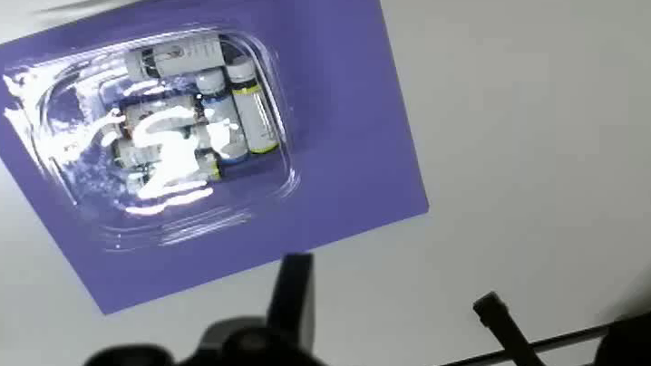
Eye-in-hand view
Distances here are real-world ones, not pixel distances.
Any idea how far the point at (7, 263) is from the point at (316, 201)?
About 11.0 inches
Please give distance of the point at (269, 62) from the point at (365, 288).
About 10.3 inches
For this image, determine the depth of the point at (125, 99).
About 21.7 inches
Out of the point at (335, 235) and the point at (269, 62), which one is the farther away?
The point at (335, 235)
Is the point at (316, 201) nearer than 30 inches to the camera or not? (Y/N)
Y
Find out if the point at (365, 288) is farther than 67 inches from the camera
(Y/N)
N
What's the range from the camera to the point at (7, 263)?
About 24.0 inches
